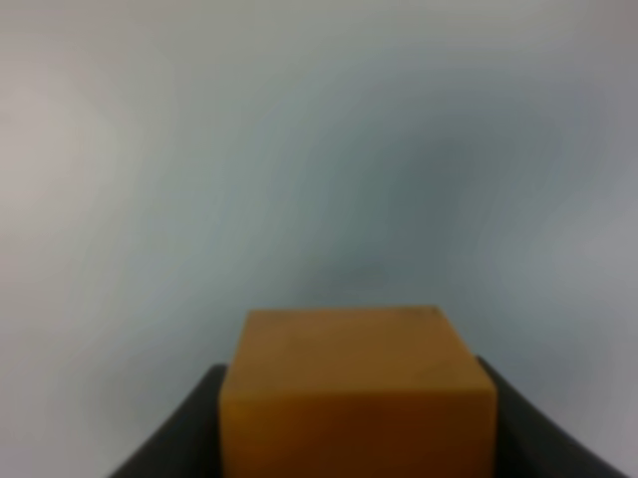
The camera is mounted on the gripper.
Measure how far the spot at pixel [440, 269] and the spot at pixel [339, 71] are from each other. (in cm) 6.9
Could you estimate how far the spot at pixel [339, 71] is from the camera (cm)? 17.7
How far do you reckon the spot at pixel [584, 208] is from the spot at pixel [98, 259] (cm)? 15.2
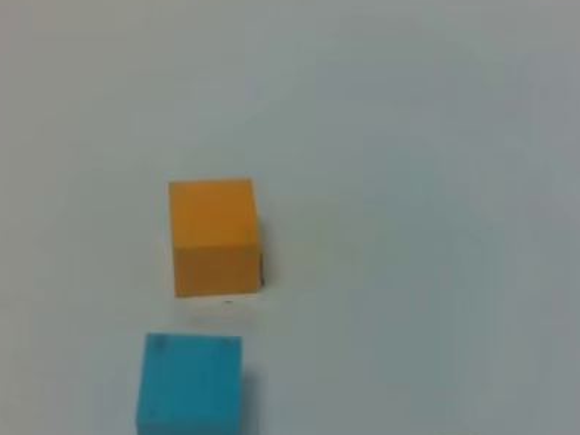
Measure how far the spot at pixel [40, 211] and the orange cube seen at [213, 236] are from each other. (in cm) 10.9
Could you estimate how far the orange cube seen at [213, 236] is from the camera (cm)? 40.5
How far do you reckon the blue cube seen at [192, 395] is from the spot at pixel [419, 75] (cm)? 28.0
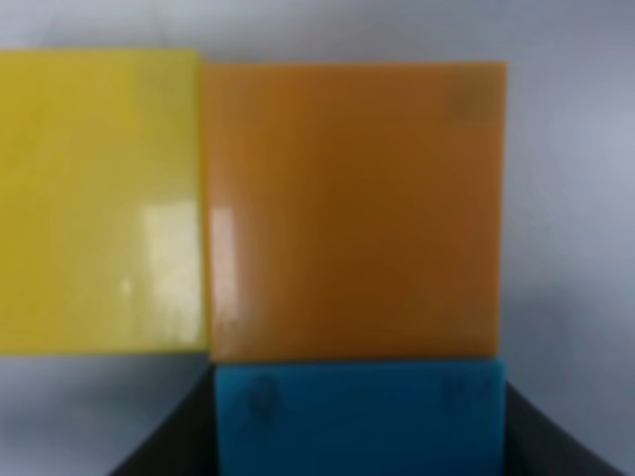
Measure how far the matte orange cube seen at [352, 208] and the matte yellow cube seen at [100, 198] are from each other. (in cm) 3.9
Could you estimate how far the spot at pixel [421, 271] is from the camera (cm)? 8.9
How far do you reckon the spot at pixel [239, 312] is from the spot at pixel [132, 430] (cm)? 4.6
